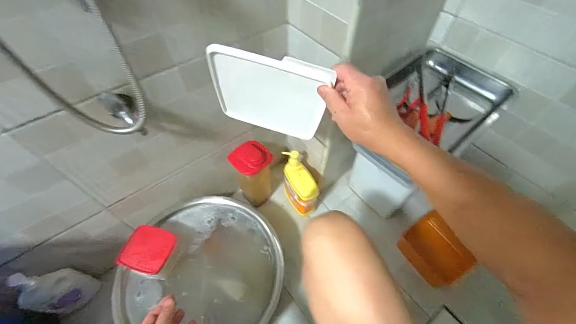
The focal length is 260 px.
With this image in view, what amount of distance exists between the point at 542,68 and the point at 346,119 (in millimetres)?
588

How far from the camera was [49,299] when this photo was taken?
69.1 cm

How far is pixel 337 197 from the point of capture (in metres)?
1.038

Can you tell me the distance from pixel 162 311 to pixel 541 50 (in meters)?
0.939

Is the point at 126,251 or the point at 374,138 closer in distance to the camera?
the point at 374,138

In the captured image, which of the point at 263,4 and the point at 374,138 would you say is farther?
the point at 263,4

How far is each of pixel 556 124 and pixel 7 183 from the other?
3.973 ft

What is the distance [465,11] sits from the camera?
668mm

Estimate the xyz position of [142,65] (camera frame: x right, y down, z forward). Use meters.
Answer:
(-0.261, -0.172, 0.469)

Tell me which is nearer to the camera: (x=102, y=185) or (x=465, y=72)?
(x=102, y=185)

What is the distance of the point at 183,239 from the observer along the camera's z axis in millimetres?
800

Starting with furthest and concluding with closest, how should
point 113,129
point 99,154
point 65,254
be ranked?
point 65,254 → point 99,154 → point 113,129

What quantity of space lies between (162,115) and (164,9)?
0.230 m

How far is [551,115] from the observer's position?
625 mm

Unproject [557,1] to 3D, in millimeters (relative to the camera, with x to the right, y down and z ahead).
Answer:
(544, -324, 526)

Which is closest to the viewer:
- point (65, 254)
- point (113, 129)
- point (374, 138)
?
point (374, 138)

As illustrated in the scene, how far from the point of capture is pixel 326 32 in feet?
1.892

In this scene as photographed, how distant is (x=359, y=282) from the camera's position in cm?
40.2

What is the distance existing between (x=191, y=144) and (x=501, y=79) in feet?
2.781

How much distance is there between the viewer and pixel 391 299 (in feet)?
1.275

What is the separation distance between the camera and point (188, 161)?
0.803 meters

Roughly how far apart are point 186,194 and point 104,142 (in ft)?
1.091

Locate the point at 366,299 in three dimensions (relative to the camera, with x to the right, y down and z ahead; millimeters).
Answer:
(119, 207, 393)
